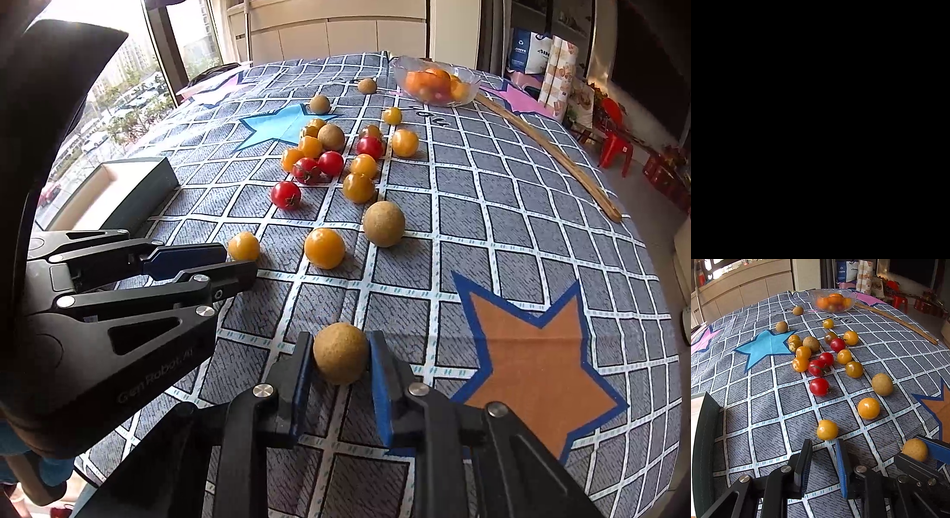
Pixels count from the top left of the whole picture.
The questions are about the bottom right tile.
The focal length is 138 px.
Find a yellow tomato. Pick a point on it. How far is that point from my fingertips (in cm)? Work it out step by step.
Where the fingertips would meet: pixel (823, 443), depth: about 13.1 cm
Yellow tomato: pixel (827, 429), depth: about 12.2 cm
Forward = object depth - fingertip depth = 12.2 - 13.1 = -0.9 cm
Right of the fingertips: about 0.3 cm
Down from the fingertips: about -1.5 cm
Distance = sqrt(forward^2 + right^2 + down^2) = sqrt((-0.9)^2 + 0.3^2 + (-1.5)^2) = 1.8 cm
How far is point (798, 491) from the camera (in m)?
0.068
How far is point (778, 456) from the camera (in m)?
0.125
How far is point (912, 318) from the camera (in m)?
1.621
